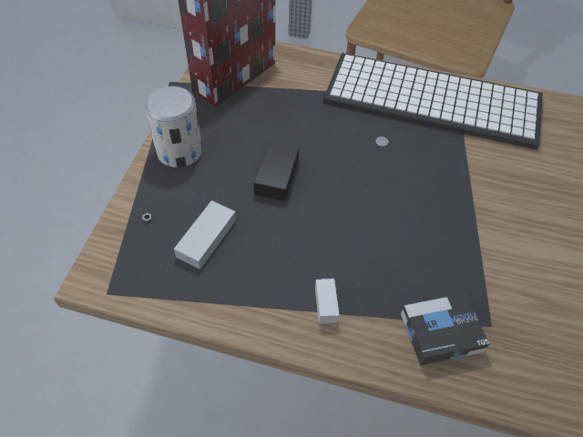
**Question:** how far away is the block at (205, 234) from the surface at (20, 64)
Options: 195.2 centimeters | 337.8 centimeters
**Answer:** 195.2 centimeters

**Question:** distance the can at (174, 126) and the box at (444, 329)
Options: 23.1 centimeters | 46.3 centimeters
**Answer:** 46.3 centimeters

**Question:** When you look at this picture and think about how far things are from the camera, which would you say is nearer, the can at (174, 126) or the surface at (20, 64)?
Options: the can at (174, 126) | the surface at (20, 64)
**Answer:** the can at (174, 126)

